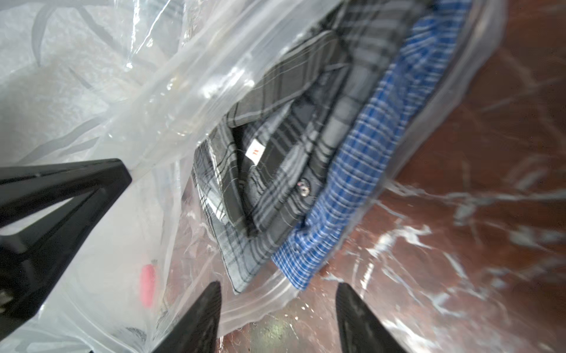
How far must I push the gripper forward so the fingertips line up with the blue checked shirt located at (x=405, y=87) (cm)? 6.3 centimeters.
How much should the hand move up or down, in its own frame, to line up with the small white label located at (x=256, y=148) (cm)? 2.7 centimeters up.
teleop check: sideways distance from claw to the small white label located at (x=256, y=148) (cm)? 2.1 centimeters left.
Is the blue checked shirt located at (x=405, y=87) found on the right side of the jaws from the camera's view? Yes.
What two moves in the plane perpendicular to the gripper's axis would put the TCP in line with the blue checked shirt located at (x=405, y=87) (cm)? 7.4 centimeters right / 8.0 centimeters up.
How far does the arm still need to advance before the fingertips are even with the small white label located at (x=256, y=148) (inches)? 4.5 inches.
